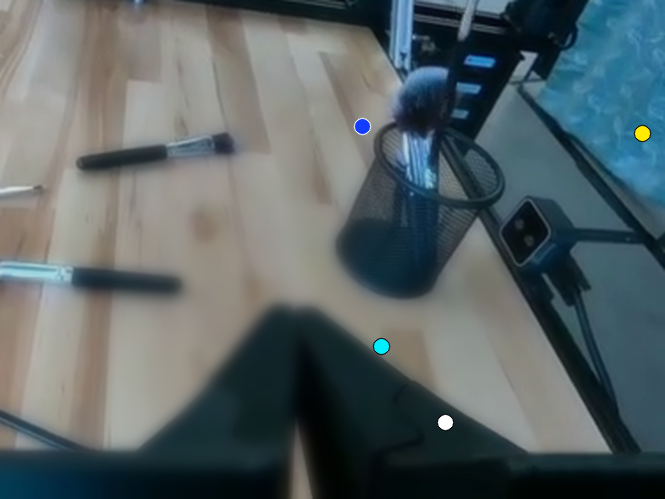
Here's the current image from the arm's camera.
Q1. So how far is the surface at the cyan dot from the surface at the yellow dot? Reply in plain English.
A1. 2.380 metres

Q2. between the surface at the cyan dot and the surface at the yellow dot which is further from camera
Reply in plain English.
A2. The surface at the yellow dot is more distant.

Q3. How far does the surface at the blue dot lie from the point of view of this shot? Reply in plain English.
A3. The camera is 0.591 metres from the surface at the blue dot.

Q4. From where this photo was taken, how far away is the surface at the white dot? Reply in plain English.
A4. Estimated at 0.067 metres.

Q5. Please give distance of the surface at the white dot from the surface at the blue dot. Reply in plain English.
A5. ~0.544 metres

